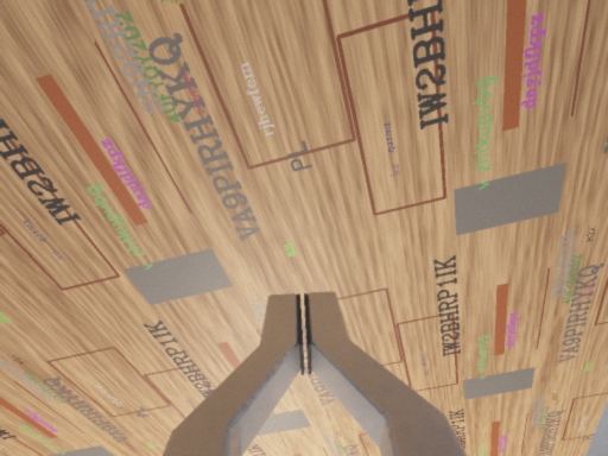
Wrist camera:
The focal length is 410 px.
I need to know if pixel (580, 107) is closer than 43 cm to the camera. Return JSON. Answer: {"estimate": true}
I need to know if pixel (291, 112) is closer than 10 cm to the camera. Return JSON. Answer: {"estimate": false}
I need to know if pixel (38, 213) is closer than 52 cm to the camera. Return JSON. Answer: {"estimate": true}
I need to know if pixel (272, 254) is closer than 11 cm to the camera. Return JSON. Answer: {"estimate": false}
